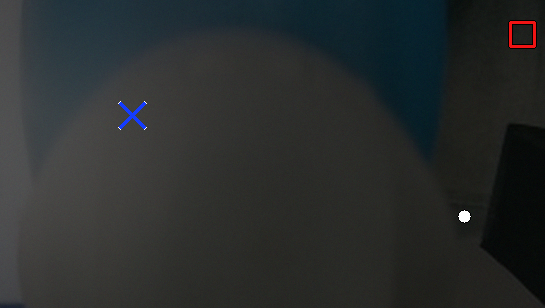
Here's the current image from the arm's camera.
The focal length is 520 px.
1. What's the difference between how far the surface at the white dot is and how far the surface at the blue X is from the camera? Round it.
35 centimeters.
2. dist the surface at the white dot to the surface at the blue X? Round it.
39 centimeters.
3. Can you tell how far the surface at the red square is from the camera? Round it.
39 centimeters.
